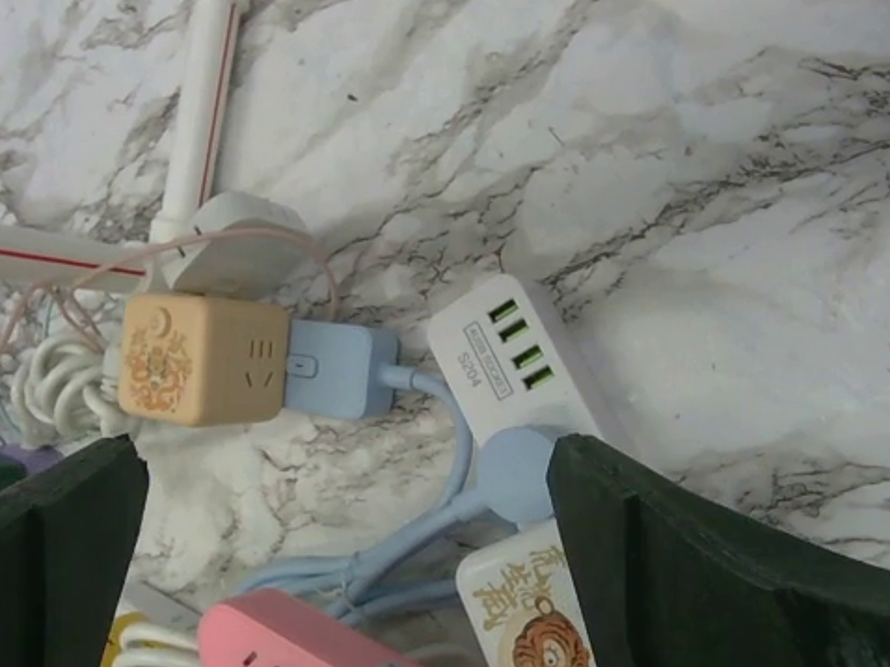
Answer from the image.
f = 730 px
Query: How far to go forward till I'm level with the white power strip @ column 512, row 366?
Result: Along the tool axis, the white power strip @ column 512, row 366 sits beyond the tool tip by 10.7 centimetres.
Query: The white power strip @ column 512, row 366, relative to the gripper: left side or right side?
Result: To reach the white power strip @ column 512, row 366, the hand has to go right.
